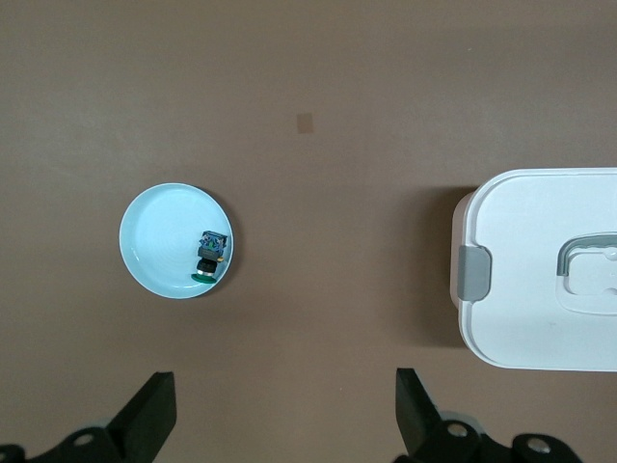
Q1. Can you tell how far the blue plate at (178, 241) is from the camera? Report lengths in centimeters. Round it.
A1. 61 cm

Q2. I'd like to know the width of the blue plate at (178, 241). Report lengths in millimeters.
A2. 185 mm

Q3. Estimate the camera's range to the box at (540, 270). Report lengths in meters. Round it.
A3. 0.43 m

